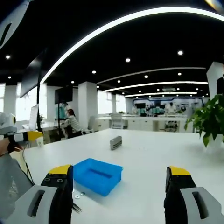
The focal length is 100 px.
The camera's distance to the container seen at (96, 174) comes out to 0.3 metres.
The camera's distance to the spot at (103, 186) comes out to 0.2 metres.
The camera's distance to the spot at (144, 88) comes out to 5.1 metres.
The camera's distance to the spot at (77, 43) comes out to 1.6 metres.
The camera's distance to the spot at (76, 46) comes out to 1.7 metres.
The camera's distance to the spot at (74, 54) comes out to 2.5 metres.
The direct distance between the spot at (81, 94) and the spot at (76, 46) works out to 2.9 metres.
